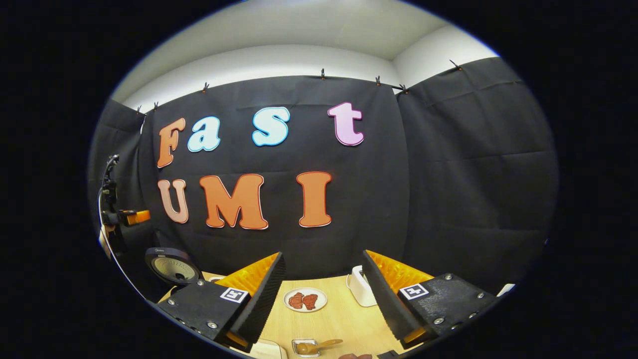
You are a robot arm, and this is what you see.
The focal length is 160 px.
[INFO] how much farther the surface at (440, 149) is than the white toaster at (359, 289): 13.1cm.
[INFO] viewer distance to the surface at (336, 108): 75.7cm.
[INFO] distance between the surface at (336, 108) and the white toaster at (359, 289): 97.2cm.
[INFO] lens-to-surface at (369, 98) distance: 80.0cm.
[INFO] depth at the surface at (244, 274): 9.1cm.
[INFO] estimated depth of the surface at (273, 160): 71.9cm.
